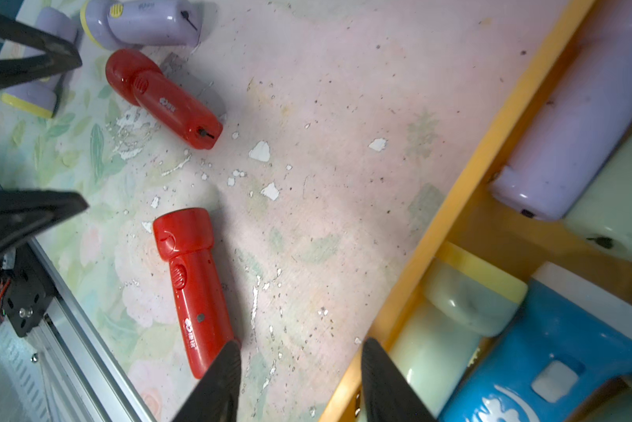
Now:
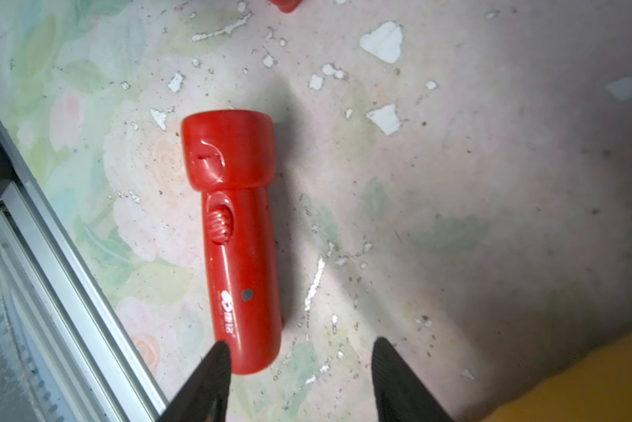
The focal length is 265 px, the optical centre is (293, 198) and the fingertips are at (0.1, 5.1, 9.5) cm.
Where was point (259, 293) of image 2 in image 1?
[209, 315]
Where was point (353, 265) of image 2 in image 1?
[273, 287]
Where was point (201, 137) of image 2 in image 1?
[162, 228]
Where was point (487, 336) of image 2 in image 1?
[360, 309]
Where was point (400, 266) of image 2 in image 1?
[300, 278]
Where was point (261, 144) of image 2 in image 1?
[198, 224]
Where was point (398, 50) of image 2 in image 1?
[268, 154]
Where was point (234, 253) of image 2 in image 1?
[188, 292]
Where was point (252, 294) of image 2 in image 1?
[203, 316]
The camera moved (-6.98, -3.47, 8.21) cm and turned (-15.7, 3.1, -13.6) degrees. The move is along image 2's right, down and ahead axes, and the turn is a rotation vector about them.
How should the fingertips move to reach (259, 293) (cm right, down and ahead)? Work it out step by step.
Match in image 1: (209, 315)
Lens distortion: small
Without the rotation = (209, 315) rotated by (15.7, -3.1, 13.6) degrees = (183, 215)
Disparity in y = 215 − 293 = -78 px
Pixels from centre = 215 − 198 = 17 px
Depth = (focal length × move down − pixels from centre × move ahead) / disparity = (265 × (-3.47) − 17 × 8.21) / (-78) = (-919.55 − 139.57) / (-78) = -1059.12 / (-78) = 13.6 cm
Right of the camera ≈ -1.7 cm
Down from the camera ≈ 4.5 cm
From the fingertips = (right, down, depth) − fingertips = (-1.7, 4.5, 13.6) − (0.1, 5.1, 9.5) = (-1.8, -0.6, 4.1) cm
Would closing now pinch that exact spot? no
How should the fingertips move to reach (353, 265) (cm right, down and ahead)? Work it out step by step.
Match in image 1: (273, 287)
Lens distortion: small
Without the rotation = (273, 287) rotated by (15.7, -3.1, 13.6) degrees = (249, 204)
Disparity in x = 249 − 353 = -104 px
Pixels from centre = 249 − 293 = -44 px
Depth = (focal length × move right − pixels from centre × move ahead) / disparity = (265 × (-6.98) − (-44) × 8.21) / (-104) = (-1849.7 − (-361.24)) / (-104) = -1488.46 / (-104) = 14.3 cm
Right of the camera ≈ 3.2 cm
Down from the camera ≈ 3.4 cm
From the fingertips = (right, down, depth) − fingertips = (3.2, 3.4, 14.3) − (0.1, 5.1, 9.5) = (3.1, -1.7, 4.8) cm
Would closing now pinch that exact spot? no
